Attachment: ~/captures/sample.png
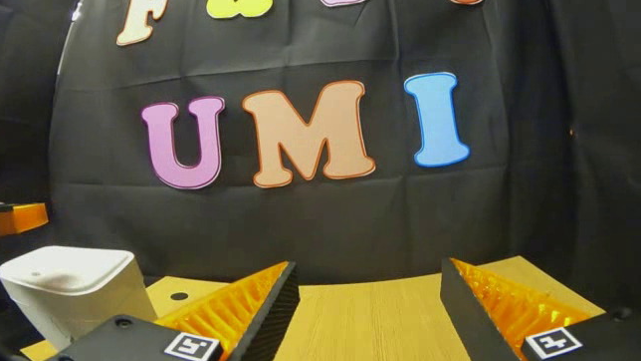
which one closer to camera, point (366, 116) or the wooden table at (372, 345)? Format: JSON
{"answer": "wooden table at (372, 345)"}

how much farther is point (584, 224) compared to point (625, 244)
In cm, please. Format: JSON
{"answer_cm": 21.8}

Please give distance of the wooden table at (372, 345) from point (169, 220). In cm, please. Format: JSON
{"answer_cm": 84.0}

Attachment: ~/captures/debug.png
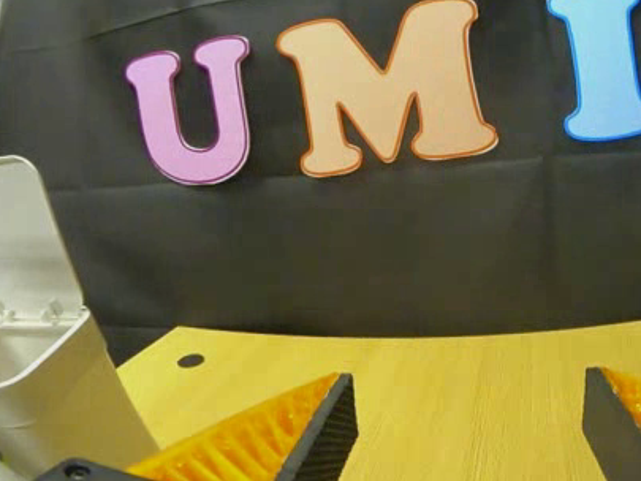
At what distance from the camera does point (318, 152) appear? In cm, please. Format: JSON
{"answer_cm": 103.4}

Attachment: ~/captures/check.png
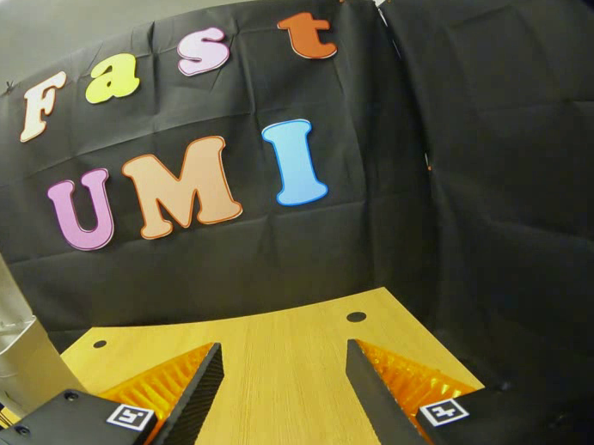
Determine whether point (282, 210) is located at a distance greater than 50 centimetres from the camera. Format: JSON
{"answer": true}

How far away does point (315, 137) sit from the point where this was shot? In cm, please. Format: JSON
{"answer_cm": 98.5}

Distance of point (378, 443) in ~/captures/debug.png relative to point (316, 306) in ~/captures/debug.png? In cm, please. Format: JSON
{"answer_cm": 47.2}

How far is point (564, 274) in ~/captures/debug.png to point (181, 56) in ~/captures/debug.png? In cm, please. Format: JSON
{"answer_cm": 97.8}

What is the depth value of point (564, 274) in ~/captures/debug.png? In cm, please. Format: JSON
{"answer_cm": 93.2}

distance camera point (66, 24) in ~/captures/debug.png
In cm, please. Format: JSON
{"answer_cm": 118.9}

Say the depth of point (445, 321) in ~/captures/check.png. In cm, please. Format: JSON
{"answer_cm": 108.4}

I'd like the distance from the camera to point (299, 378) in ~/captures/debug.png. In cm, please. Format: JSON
{"answer_cm": 97.8}

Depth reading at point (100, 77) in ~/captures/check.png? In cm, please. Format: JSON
{"answer_cm": 84.4}

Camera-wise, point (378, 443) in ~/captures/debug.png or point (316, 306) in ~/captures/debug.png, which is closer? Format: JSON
{"answer": "point (378, 443) in ~/captures/debug.png"}

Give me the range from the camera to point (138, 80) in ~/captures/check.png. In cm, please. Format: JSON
{"answer_cm": 87.5}

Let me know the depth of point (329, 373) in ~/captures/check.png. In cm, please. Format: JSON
{"answer_cm": 57.5}

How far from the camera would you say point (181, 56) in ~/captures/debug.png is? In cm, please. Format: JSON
{"answer_cm": 108.8}

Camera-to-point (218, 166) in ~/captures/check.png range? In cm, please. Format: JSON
{"answer_cm": 95.2}

